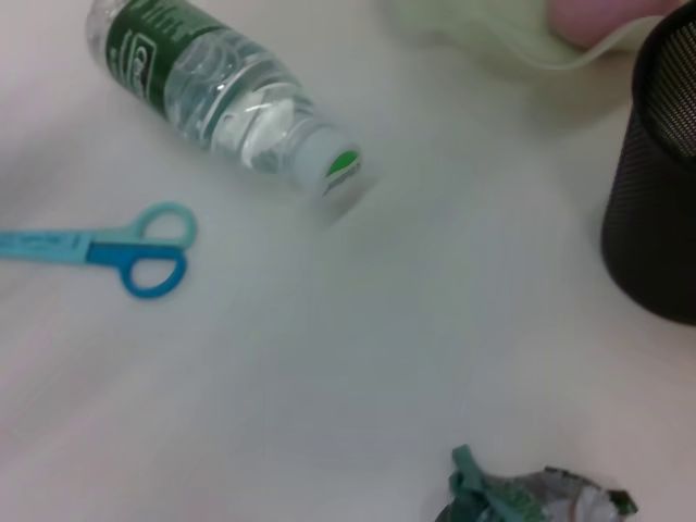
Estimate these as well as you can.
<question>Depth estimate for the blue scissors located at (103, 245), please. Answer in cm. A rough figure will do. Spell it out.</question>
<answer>Thirty-five centimetres</answer>
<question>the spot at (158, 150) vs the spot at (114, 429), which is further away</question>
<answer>The spot at (158, 150)</answer>
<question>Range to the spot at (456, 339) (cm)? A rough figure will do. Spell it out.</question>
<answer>Twenty-nine centimetres</answer>
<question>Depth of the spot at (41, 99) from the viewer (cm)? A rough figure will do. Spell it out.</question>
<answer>Forty-two centimetres</answer>
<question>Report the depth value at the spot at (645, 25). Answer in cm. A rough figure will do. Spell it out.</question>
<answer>Thirty centimetres</answer>
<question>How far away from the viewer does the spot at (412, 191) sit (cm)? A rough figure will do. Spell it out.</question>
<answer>Thirty-three centimetres</answer>
